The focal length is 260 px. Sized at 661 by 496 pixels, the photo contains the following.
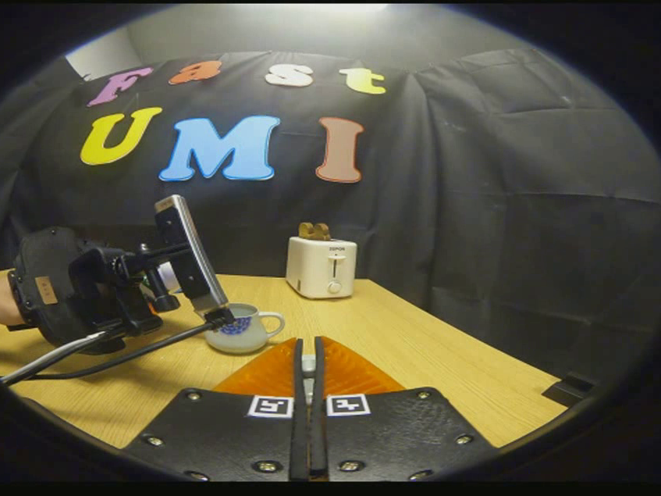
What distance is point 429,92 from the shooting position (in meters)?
0.812

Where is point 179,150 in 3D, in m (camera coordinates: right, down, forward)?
(-0.458, -0.353, 0.618)

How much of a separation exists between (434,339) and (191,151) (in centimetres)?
82.6

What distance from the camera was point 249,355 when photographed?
27.8 centimetres

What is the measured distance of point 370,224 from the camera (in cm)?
78.7

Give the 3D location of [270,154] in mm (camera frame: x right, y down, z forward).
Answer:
(-175, -326, 694)

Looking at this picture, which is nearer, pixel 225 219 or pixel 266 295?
pixel 266 295

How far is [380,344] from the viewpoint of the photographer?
0.331 metres

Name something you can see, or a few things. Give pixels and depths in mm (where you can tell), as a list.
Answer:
- wooden table [416, 337]: 361 mm
- white toaster [322, 266]: 518 mm
- teapot [243, 333]: 276 mm
- cable [104, 366]

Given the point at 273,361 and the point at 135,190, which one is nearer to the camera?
the point at 273,361

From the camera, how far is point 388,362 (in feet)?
0.912

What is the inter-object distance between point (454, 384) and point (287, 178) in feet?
2.277

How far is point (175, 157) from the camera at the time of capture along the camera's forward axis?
2.015ft

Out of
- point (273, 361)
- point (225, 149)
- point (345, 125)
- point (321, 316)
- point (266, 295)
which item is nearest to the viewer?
point (273, 361)

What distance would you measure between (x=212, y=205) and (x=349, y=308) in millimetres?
503

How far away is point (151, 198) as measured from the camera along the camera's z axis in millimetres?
605

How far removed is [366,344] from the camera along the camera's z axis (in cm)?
33.0

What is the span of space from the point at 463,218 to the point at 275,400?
743 millimetres
